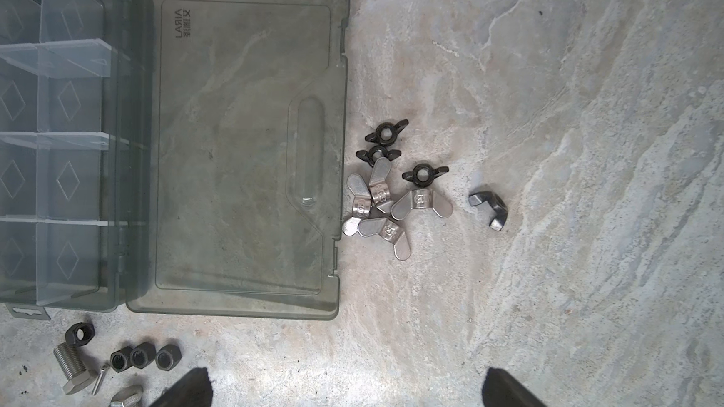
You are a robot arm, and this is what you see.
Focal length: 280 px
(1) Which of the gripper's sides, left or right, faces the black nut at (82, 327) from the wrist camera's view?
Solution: left
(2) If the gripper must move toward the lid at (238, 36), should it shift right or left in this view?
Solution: left
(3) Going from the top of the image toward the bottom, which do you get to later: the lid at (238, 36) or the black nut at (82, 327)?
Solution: the black nut
